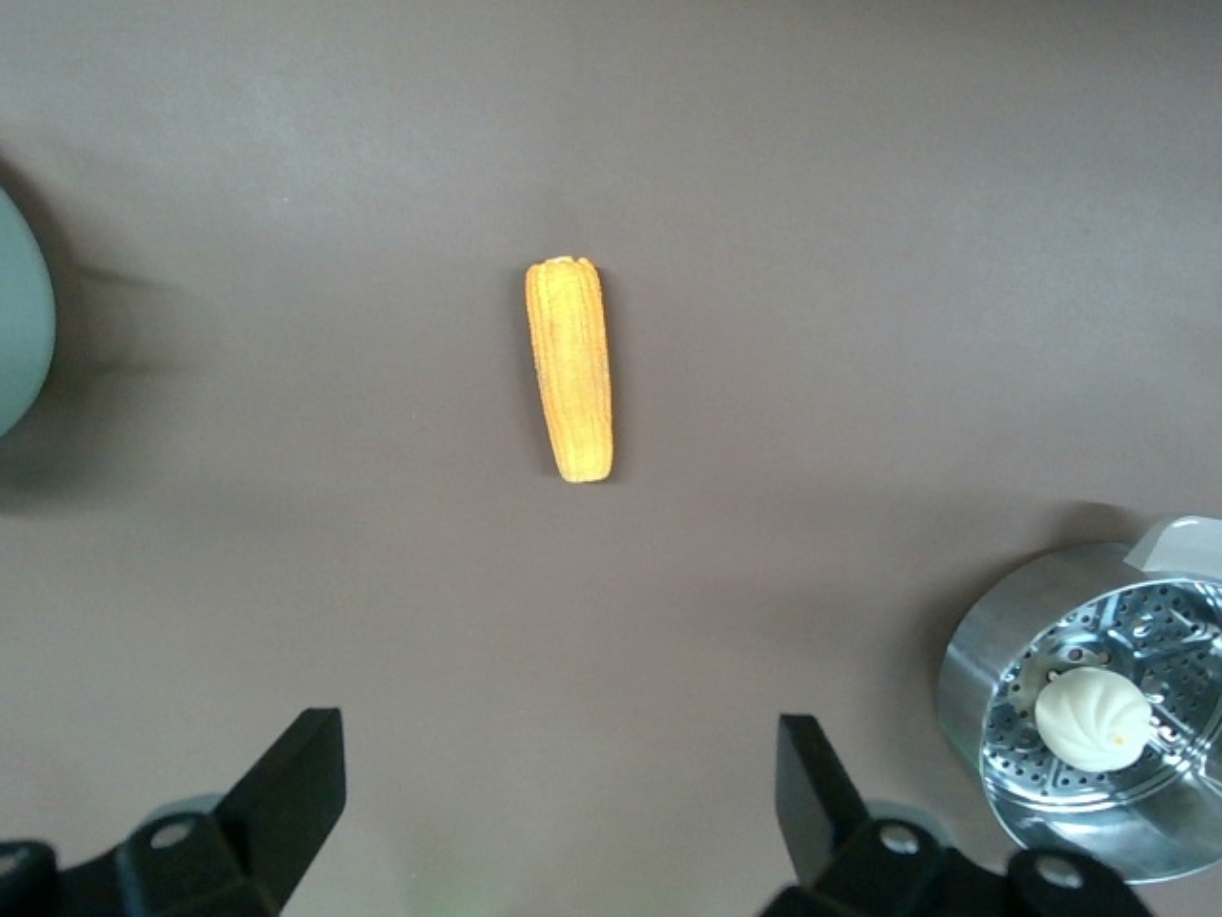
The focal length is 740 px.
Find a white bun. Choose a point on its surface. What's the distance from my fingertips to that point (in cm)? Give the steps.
Where the fingertips would meet: pixel (567, 730), depth ~ 16.4 cm
White bun: pixel (1093, 717), depth ~ 54.2 cm
Forward = object depth - fingertip depth = 54.2 - 16.4 = 37.8 cm
Right of the fingertips ~ 36.4 cm
Down from the fingertips ~ 13.0 cm
Distance = sqrt(forward**2 + right**2 + down**2) = sqrt(37.8**2 + 36.4**2 + 13.0**2) = 54.1 cm
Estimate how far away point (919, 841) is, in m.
0.10
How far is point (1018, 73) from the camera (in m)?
0.49
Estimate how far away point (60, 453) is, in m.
0.56
